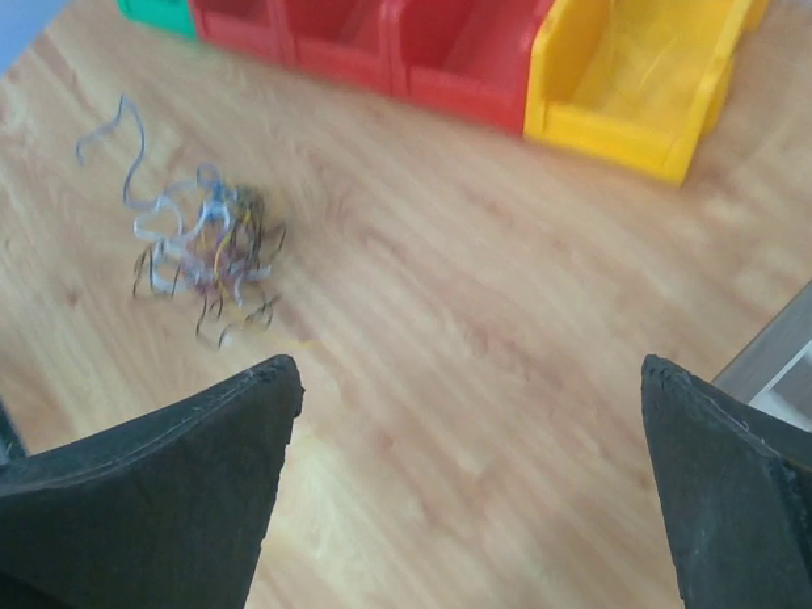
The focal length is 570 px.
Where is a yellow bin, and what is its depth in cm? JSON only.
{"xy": [632, 53], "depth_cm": 43.6}
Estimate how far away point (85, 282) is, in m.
0.548
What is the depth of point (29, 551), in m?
0.063
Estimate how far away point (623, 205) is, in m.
0.411
